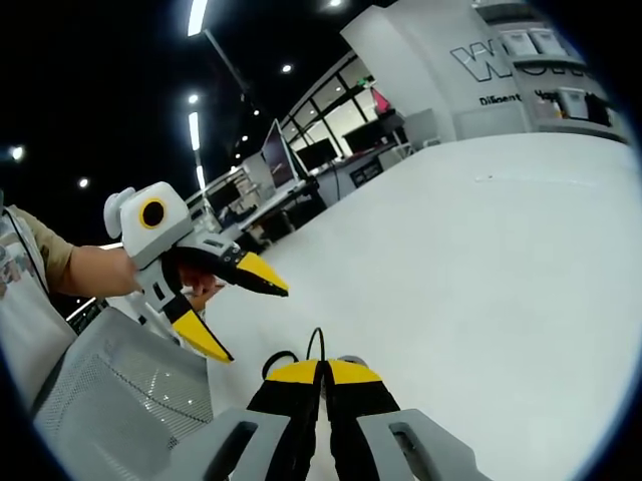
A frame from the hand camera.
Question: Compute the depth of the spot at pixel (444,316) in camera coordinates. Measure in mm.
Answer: 156

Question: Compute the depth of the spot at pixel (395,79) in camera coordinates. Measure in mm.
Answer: 1631

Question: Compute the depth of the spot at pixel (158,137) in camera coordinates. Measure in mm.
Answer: 1909

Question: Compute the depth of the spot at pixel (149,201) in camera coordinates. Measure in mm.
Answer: 139

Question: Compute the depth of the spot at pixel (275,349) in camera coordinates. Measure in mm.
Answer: 228

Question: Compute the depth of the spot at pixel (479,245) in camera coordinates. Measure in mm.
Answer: 197

